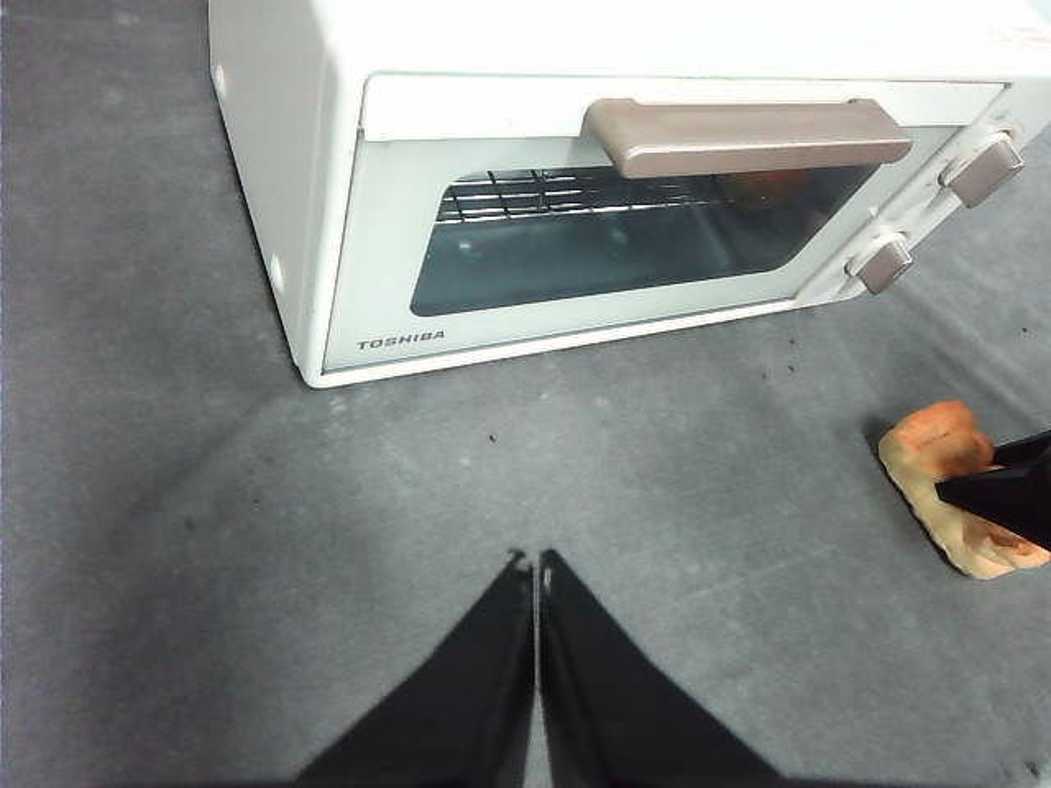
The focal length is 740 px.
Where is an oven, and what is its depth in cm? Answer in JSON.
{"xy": [330, 183], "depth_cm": 23.7}
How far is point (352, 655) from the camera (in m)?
0.312
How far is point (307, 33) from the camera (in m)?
0.228
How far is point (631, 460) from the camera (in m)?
0.407
